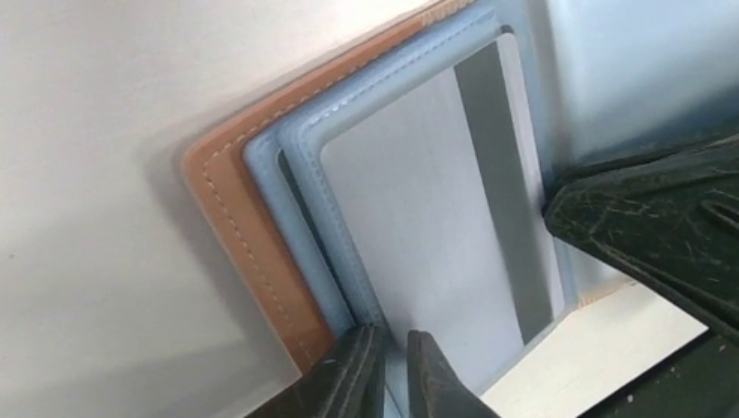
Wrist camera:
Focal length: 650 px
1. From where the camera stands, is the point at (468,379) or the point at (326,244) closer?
point at (326,244)
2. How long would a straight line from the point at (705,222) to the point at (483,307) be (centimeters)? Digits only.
5.6
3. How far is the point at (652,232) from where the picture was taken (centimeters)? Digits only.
14.9
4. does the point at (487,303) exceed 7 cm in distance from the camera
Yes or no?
Yes
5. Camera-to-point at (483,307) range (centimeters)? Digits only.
16.4
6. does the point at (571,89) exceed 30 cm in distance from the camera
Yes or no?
No
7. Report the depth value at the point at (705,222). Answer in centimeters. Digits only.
14.4
